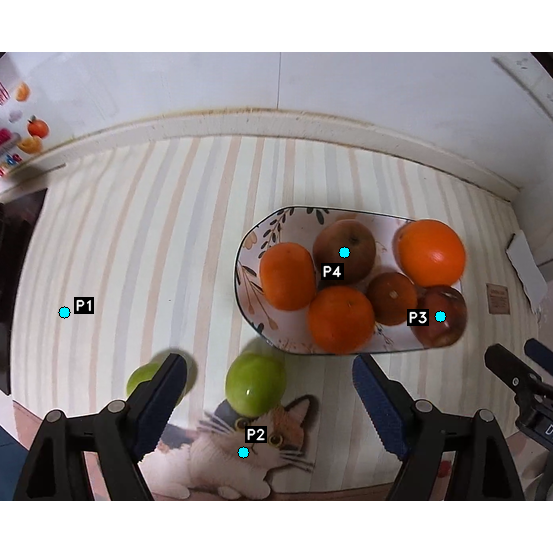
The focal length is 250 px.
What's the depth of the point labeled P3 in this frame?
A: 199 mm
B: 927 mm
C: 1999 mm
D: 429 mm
A: 199 mm
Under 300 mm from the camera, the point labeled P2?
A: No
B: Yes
B: Yes
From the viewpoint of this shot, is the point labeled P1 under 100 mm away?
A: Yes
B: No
B: No
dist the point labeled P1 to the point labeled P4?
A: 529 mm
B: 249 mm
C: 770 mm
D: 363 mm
D: 363 mm
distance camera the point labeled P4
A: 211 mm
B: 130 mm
A: 211 mm
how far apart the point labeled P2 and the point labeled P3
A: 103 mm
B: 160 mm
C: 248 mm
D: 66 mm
C: 248 mm
